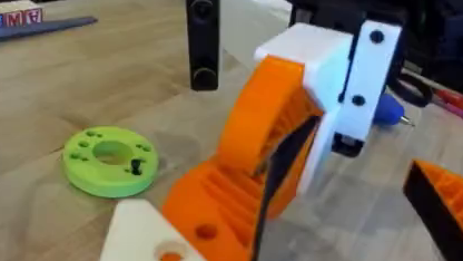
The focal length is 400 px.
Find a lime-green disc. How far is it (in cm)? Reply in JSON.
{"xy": [109, 156], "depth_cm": 40.7}
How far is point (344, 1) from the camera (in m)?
0.221
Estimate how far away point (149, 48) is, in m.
0.645
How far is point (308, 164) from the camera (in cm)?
24.1
